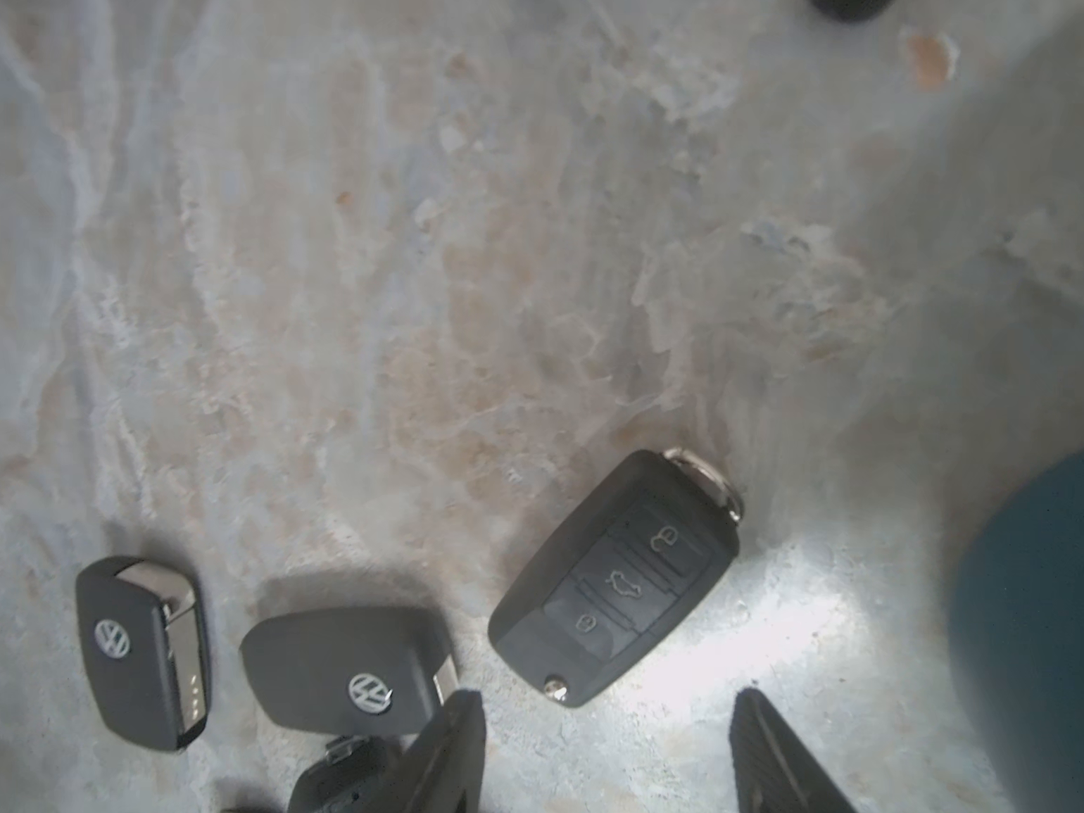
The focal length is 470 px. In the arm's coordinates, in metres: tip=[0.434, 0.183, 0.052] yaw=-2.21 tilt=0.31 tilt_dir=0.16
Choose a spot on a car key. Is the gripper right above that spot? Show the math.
Car key: at (640, 552)
Spot straight below the gripper: (625, 643)
Gap right in the image ≈ 0.004 m
Gap up in the image ≈ 0.024 m
Image right, in the arm's axes = (cos(yaw), sin(yaw)) = (cos(-2.21), sin(-2.21)) = (-0.597, -0.803)
Image up, in the arm's axes = (-sin(yaw), cos(yaw)) = (0.803, -0.597)
Move = gap right * image right + gap up * image up = 0.004 * (-0.597, -0.803) + 0.024 * (0.803, -0.597) = (0.017, -0.018) m
New position = tip + move = (0.434, 0.183) + (0.017, -0.018) = (0.451, 0.165) m
Length of the move = sqrt(0.017^2 + (-0.018)^2) = 0.025 m
Lined up (within 0.02 m)? 0.025 >= 0.02, so no
